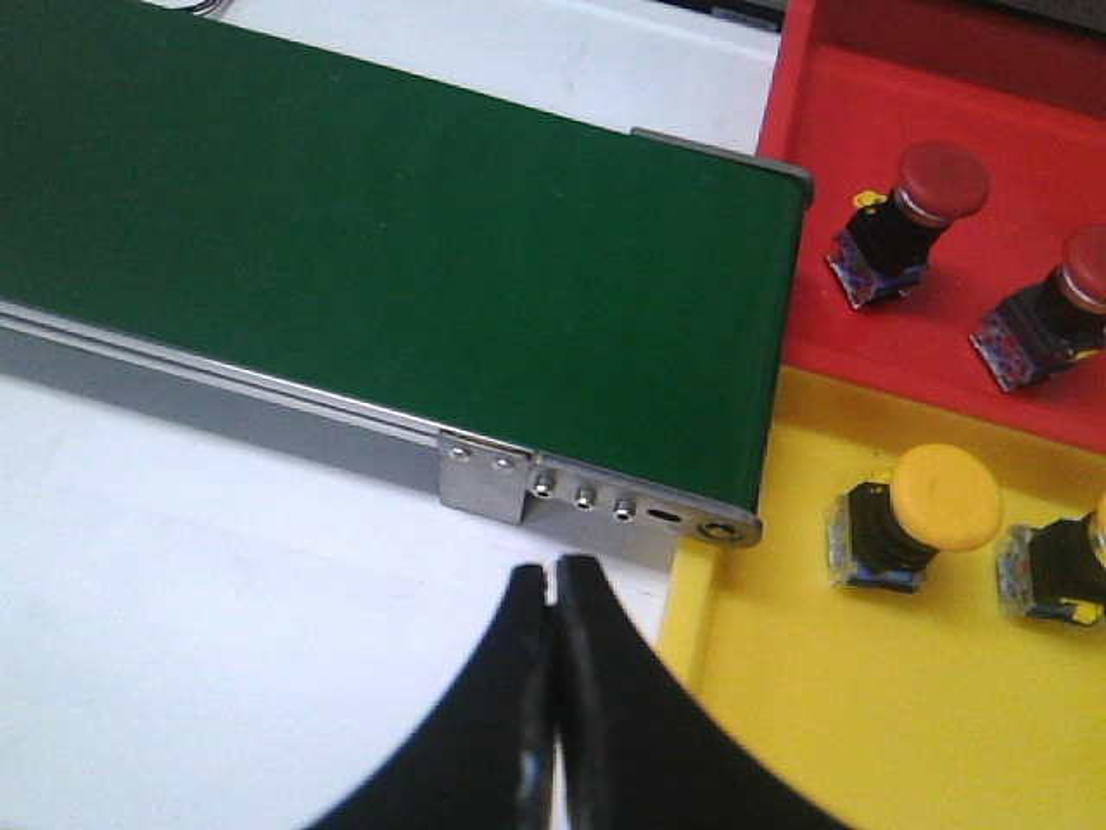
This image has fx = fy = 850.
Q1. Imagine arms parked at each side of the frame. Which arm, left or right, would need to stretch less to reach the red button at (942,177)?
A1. right

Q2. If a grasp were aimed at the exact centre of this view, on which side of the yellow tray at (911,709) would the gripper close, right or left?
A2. left

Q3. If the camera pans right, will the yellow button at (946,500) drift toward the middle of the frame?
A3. yes

